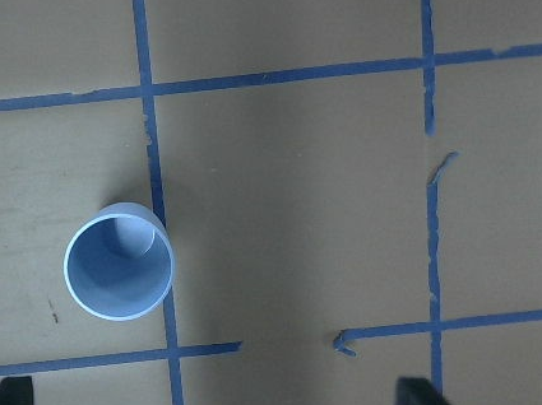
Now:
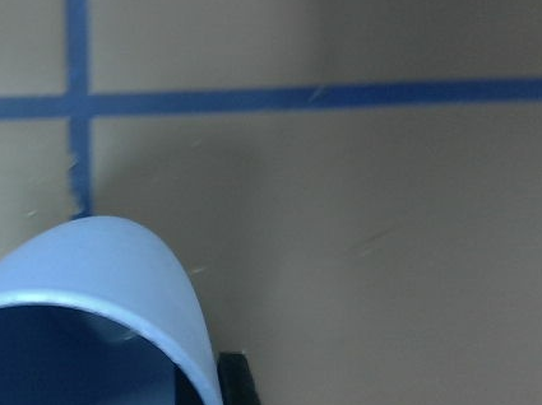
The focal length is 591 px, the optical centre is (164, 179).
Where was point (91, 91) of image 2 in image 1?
[153, 82]
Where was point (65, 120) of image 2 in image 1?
[140, 98]
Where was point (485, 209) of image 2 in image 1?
[357, 129]
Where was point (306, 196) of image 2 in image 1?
[264, 129]
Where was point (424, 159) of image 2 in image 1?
[322, 106]
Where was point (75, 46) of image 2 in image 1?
[144, 61]
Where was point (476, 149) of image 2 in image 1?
[349, 99]
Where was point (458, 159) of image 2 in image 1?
[340, 105]
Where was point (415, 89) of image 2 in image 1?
[314, 71]
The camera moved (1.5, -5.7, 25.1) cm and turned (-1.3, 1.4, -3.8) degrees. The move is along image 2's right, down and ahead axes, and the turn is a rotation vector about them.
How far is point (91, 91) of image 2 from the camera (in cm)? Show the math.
In image 1: (153, 82)
Lens distortion: small
Without the rotation = (153, 82) rotated by (1.3, -1.4, 3.8) degrees = (145, 67)
Disparity in x = 145 - 91 = 54 px
Pixels from centre = 145 - 164 = -19 px
Depth = (focal length × move right - pixels from centre × move ahead) / disparity = (591 × 1.5 - (-19) × 25.1) / 54 = (886.5 - (-476.9)) / 54 = 1363.4 / 54 = 25.2 cm
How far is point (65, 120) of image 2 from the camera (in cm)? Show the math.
In image 1: (140, 98)
Lens distortion: small
Without the rotation = (140, 98) rotated by (1.3, -1.4, 3.8) degrees = (131, 82)
Disparity in x = 131 - 65 = 66 px
Pixels from centre = 131 - 164 = -33 px
Depth = (focal length × move right - pixels from centre × move ahead) / disparity = (591 × 1.5 - (-33) × 25.1) / 66 = (886.5 - (-828.3)) / 66 = 1714.8 / 66 = 26.0 cm
